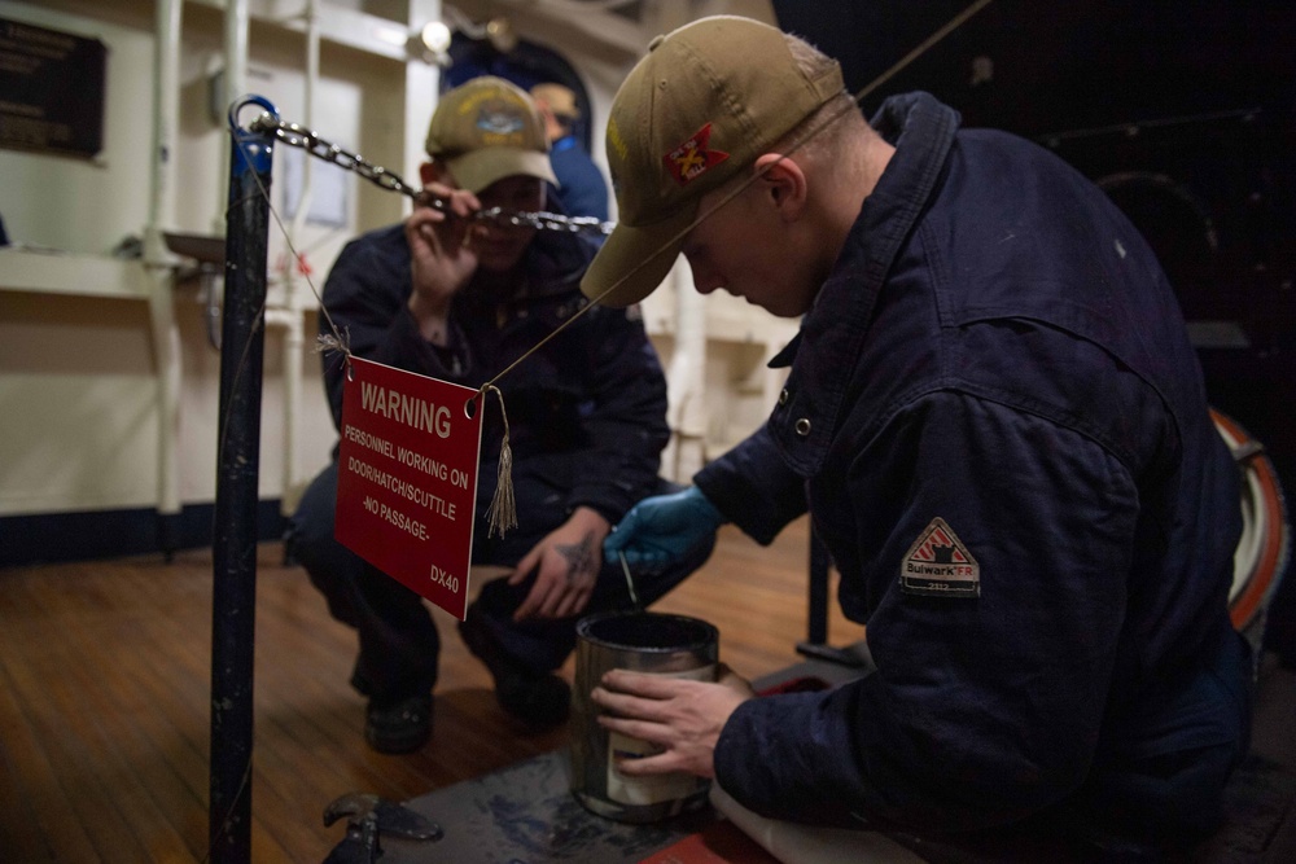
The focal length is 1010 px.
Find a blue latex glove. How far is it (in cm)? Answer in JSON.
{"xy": [662, 529], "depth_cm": 118.2}
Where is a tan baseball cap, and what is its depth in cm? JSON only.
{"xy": [692, 137], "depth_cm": 80.0}
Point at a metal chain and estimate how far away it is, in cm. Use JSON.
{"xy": [419, 196], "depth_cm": 95.9}
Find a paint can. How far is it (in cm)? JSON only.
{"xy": [608, 746], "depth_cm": 93.4}
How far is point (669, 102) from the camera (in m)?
0.799
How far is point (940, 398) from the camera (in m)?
0.690
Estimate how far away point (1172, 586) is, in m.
0.788
